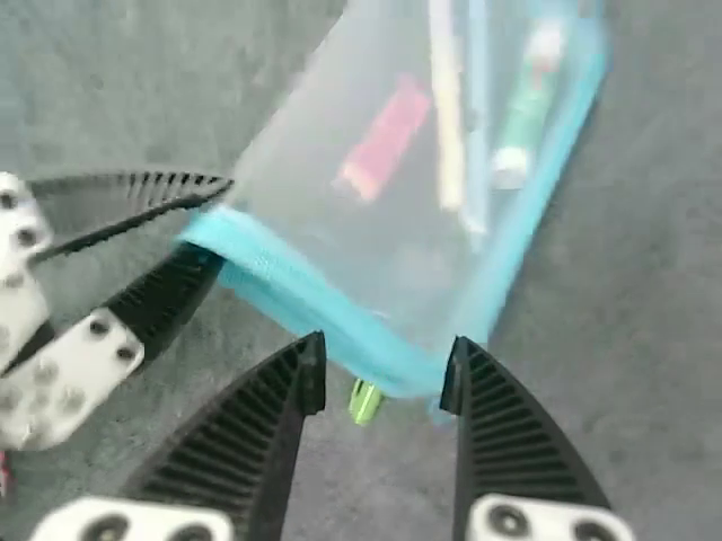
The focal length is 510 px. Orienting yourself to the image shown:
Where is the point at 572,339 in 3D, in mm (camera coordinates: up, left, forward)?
(-39, -112, 286)

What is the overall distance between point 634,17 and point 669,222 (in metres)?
0.11

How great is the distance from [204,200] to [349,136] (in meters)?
0.10

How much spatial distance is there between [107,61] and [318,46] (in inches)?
4.02

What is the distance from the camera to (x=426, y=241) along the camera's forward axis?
27.0 centimetres

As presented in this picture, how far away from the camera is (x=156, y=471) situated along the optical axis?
0.08 m

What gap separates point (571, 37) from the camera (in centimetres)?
26.8

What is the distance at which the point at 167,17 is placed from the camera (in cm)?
24.6

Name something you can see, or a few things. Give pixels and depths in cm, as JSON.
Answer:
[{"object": "pouch", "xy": [417, 169], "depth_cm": 26.5}]

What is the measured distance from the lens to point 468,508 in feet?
0.26

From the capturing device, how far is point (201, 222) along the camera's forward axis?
0.17 metres

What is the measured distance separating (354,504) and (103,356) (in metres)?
0.18

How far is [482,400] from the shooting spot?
105mm

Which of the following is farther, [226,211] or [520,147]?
[520,147]

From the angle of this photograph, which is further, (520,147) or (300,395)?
(520,147)

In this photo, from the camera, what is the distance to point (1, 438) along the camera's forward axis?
0.12 m

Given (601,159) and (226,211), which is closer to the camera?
(226,211)

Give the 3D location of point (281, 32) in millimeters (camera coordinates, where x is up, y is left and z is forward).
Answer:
(118, 45, 252)
